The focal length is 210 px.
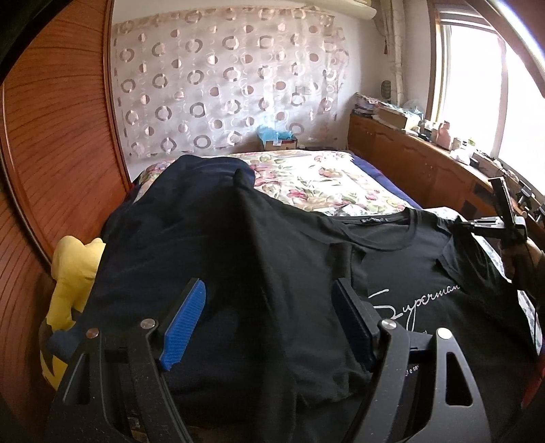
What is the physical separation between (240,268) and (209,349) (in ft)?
0.20

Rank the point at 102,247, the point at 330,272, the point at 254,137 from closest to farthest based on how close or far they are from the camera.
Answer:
the point at 330,272, the point at 102,247, the point at 254,137

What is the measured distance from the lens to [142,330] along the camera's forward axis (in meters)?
0.07

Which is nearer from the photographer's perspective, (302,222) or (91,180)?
(302,222)

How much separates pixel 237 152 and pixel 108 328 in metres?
1.92

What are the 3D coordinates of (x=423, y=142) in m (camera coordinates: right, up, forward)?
(1.184, 0.657, 1.159)

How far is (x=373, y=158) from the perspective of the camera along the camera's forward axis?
1.72 m

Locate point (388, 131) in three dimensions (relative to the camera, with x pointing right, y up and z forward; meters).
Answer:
(1.040, 0.845, 1.444)

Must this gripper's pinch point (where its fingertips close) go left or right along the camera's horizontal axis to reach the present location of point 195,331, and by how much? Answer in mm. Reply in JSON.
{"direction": "left", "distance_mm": 43}

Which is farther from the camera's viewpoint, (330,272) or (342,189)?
(342,189)

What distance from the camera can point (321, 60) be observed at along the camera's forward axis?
1427 millimetres

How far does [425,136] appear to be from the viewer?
49.07 inches

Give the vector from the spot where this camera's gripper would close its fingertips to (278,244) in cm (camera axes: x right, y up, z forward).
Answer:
(1.1, 2.2, 6.3)

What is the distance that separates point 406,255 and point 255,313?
0.26 m

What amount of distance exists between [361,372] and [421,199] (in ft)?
5.32

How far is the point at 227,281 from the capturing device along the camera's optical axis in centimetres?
14.3

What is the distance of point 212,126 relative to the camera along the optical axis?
1660 millimetres

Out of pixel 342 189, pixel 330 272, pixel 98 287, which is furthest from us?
pixel 342 189

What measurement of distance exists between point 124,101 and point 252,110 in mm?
1169

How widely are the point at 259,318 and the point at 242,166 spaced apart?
0.20 meters

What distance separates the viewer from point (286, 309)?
140 millimetres

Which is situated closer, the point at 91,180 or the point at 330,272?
the point at 330,272

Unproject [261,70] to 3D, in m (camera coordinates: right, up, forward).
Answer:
(-0.044, 1.358, 1.429)

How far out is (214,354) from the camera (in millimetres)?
102

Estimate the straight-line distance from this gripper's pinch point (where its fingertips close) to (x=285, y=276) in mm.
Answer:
40

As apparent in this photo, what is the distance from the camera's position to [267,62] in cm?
138.6

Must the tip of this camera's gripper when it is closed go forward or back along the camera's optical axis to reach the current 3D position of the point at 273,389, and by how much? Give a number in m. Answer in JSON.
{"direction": "back", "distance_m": 0.041}
